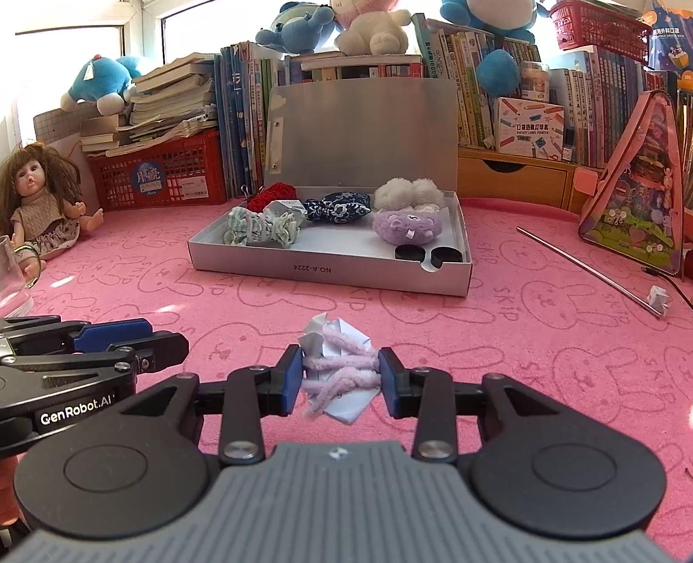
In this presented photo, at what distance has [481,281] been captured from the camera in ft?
1.042

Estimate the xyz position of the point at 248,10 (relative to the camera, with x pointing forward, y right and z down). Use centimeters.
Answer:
(58.1, -23.5, -65.4)

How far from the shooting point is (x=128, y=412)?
0.065 m

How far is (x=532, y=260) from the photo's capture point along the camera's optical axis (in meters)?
0.350

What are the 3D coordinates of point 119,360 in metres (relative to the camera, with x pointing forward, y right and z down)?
(0.117, -0.098, 0.035)

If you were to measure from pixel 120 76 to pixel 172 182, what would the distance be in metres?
0.283

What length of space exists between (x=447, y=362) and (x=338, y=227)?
0.260m

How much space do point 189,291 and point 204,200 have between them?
12.84 inches

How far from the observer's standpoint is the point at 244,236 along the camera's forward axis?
1.231ft

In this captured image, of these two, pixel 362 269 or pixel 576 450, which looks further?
pixel 362 269

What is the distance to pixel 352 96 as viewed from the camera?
18.75 inches

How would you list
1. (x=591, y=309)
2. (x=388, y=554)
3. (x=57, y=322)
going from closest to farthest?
(x=388, y=554), (x=57, y=322), (x=591, y=309)

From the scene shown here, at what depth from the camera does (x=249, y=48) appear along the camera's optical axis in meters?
0.448

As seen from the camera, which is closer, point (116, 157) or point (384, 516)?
point (384, 516)

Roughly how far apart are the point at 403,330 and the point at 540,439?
20.4 centimetres

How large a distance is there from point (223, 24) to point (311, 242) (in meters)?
0.682

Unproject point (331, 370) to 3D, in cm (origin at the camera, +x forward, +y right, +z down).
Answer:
(14.0, -0.6, 3.8)

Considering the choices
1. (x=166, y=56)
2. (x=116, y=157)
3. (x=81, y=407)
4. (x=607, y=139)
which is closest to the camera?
(x=81, y=407)

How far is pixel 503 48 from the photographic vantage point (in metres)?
0.409

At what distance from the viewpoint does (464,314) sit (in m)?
0.273

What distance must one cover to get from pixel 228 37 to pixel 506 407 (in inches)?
35.53

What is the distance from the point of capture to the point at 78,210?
43.5 centimetres

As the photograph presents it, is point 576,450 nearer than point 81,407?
Yes
